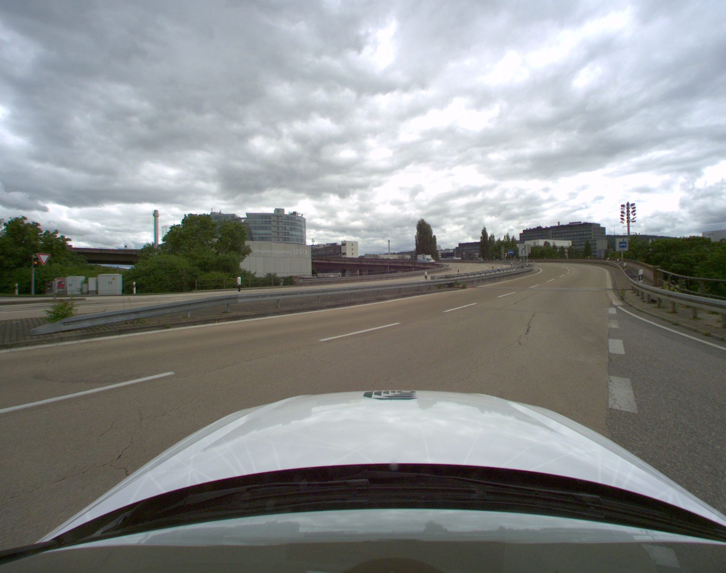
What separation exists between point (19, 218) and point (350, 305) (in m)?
36.5

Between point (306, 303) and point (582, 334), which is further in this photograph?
point (306, 303)

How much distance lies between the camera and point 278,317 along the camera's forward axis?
10.7 m

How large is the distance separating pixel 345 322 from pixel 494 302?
302 inches

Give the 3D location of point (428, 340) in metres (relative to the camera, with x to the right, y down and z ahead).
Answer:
(1.45, 1.16, 7.00)

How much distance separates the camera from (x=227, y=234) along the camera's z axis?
61.0 m

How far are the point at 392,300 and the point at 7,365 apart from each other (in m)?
12.4

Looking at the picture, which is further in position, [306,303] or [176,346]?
[306,303]

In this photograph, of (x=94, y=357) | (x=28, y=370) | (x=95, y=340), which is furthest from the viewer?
(x=95, y=340)

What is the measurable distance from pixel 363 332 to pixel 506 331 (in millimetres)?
3559

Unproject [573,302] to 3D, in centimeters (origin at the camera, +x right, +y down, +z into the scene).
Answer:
(889, 68, 1294)

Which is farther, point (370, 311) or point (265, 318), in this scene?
point (370, 311)

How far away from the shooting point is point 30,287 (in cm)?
3041

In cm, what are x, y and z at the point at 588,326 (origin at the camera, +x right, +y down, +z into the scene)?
(595, 104, 807)

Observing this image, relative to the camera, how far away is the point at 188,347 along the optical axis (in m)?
6.56

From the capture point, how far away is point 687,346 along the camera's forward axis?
5951mm

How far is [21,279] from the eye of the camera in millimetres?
30928

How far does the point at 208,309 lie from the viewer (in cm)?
1232

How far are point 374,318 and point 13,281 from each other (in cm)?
3816

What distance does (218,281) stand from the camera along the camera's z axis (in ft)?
110

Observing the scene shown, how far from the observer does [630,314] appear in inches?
387

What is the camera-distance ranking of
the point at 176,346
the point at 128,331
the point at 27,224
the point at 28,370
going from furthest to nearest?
the point at 27,224
the point at 128,331
the point at 176,346
the point at 28,370

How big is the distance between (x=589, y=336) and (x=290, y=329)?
7131 mm
